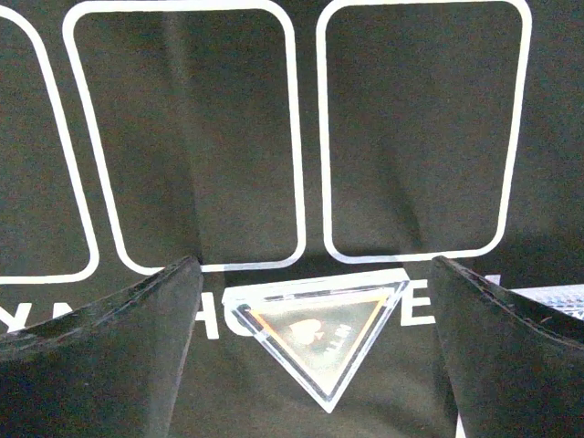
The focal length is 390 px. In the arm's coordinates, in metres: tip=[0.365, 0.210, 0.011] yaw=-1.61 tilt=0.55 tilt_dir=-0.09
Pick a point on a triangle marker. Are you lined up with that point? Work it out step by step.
Triangle marker: pixel (315, 319)
Going straight down, the gripper lands at: (312, 260)
Error right in the image ≈ 0.000 m
Error up in the image ≈ -0.021 m
Image right, in the arm's axes = (cos(yaw), sin(yaw)) = (cos(-1.61), sin(-1.61)) = (-0.039, -0.999)
Image up, in the arm's axes = (-sin(yaw), cos(yaw)) = (0.999, -0.039)
Move = error right × image right + error up × image up = 0.000 × (-0.039, -0.999) + (-0.021) × (0.999, -0.039) = (-0.021, 0.001) m
Target = tip + move = (0.365, 0.210) + (-0.021, 0.001) = (0.344, 0.211) m
Length of the move = √((-0.021)² + 0.001²) = 0.021 m
Lined up (within 0.02 m)? 0.021 ≥ 0.02, so no
